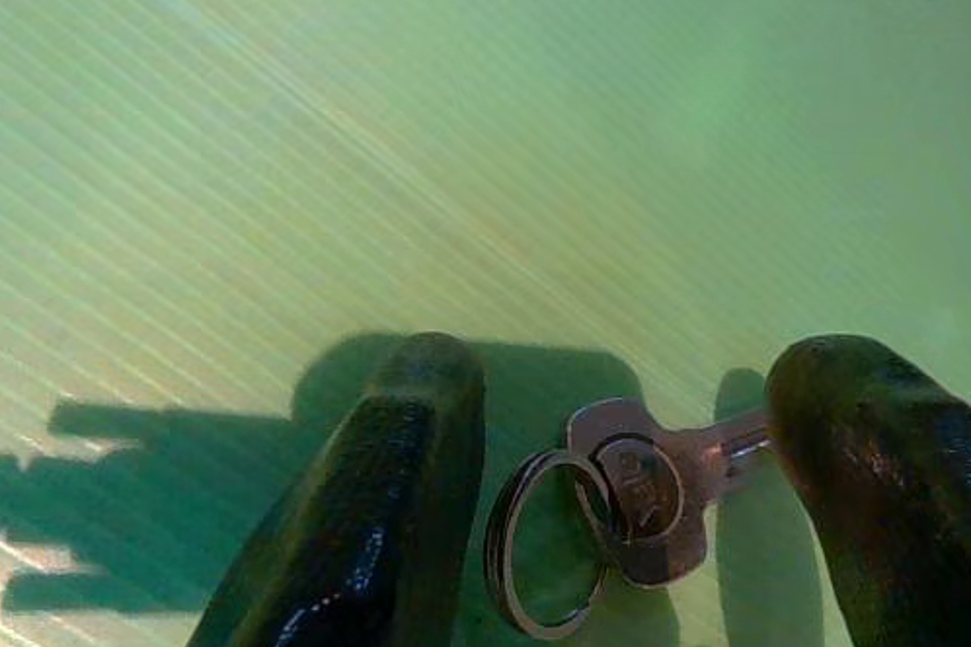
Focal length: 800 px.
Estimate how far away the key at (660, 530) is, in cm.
11.4
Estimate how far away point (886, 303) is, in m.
0.147
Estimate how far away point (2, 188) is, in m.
0.093
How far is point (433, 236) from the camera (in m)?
0.112
